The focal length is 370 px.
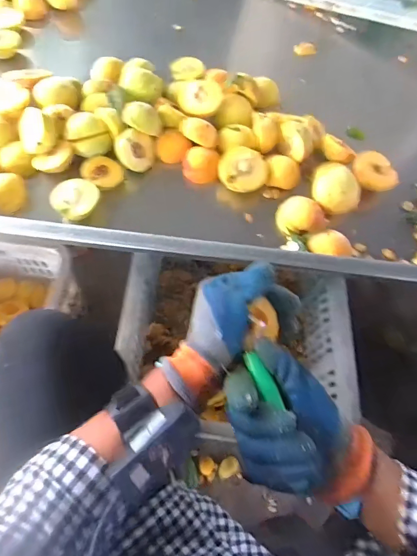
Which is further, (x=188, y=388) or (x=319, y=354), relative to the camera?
(x=319, y=354)

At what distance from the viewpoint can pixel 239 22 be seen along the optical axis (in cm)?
81.2

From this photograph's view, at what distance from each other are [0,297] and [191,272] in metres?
0.41

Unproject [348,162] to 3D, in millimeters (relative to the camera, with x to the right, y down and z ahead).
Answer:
(200, -167, 522)

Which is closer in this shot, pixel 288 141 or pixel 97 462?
pixel 97 462

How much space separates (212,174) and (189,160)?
4.0 centimetres

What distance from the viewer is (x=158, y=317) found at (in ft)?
2.59

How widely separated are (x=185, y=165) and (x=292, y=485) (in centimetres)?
40.2

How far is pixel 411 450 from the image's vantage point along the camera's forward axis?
60.5cm

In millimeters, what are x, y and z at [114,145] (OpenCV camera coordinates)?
(-135, -189, 501)

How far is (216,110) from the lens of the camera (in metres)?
0.54

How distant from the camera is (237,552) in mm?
385

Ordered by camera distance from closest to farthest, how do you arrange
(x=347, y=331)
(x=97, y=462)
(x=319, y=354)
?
(x=97, y=462), (x=347, y=331), (x=319, y=354)

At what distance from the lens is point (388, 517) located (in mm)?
333

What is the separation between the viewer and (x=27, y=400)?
39.4 centimetres

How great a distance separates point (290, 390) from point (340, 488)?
87mm

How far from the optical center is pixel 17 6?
635 mm

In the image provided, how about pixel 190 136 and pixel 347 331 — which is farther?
pixel 347 331

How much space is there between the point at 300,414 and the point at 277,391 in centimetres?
2.5

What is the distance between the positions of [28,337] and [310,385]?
0.29 m

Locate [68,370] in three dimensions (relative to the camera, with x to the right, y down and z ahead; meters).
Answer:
(-0.159, 0.102, 0.428)

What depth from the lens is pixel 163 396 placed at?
12.84 inches

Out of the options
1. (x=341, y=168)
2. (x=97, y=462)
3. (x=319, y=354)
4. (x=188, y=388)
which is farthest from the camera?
(x=319, y=354)
